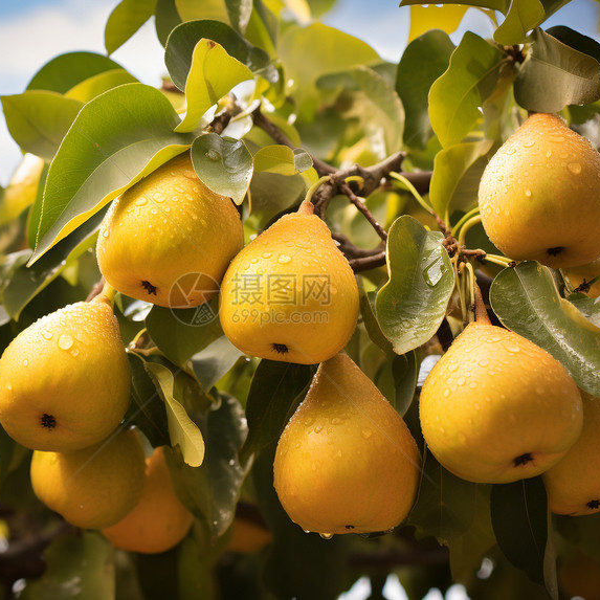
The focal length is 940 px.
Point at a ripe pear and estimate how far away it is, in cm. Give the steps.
Position in the image: (347, 456)
Opposite edges: (336, 355), (353, 531)
Size in pixels = √((353 − 336)² + (531 − 355)²) = 177 px
Real size ≈ 8.2 cm
Depth = focal length × real size / size in pixels = 940 × 8.2 / 177 = 43.5 cm
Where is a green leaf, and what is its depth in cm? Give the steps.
Position in the image: (105, 157)
Opposite edges: (29, 262), (161, 92)
Size in pixels = √((161 − 29)² + (262 − 92)²) = 215 px
Real size ≈ 10.5 cm
Depth = focal length × real size / size in pixels = 940 × 10.5 / 215 = 45.9 cm
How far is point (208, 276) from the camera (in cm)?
45.0
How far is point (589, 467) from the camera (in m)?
0.437
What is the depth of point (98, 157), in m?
0.460
